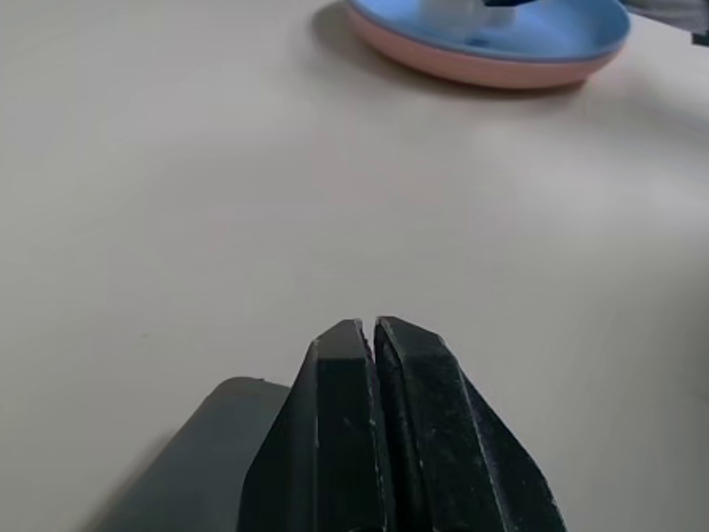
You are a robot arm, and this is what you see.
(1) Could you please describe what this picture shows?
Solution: A robot gripper's dark fingers are held over a pale surface, with a blue dish stacked on a pink one at the top and a dark grey object at the bottom.
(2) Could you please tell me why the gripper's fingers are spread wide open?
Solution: They're actually closed together.
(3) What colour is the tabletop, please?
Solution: Off-white or light grey.
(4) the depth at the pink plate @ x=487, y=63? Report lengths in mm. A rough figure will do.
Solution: 363
